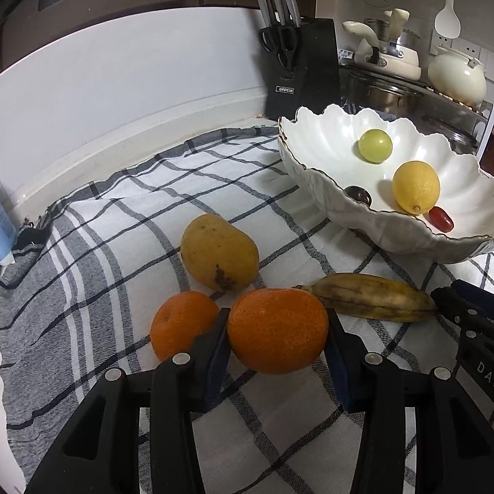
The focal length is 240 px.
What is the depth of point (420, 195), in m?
0.198
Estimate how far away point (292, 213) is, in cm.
23.0
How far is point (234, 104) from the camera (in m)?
0.393
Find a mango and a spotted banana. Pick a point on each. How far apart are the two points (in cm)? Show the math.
Mango: at (219, 251), depth ≈ 15.0 cm
Spotted banana: at (373, 301), depth ≈ 14.3 cm
Gap in the image plane ≈ 10.4 cm
Depth gap = 15.0 - 14.3 = 0.7 cm
Straight-line distance = √(gap in the image plane² + depth gap²) = √(10.4² + 0.7²) = 10.4 cm
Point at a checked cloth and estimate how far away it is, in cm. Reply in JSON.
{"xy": [97, 237], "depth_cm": 20.2}
